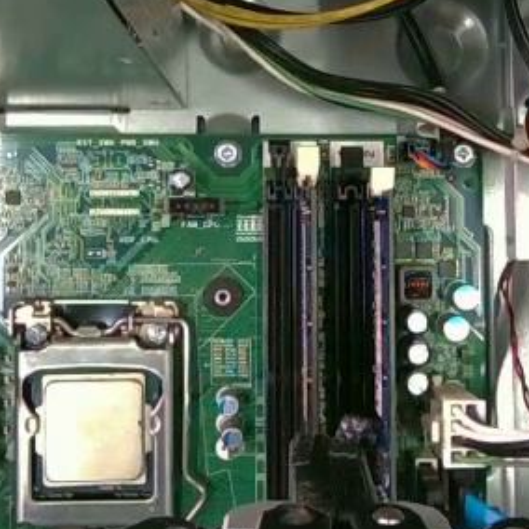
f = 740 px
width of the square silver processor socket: 30 millimeters.
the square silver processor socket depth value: 215 millimeters.
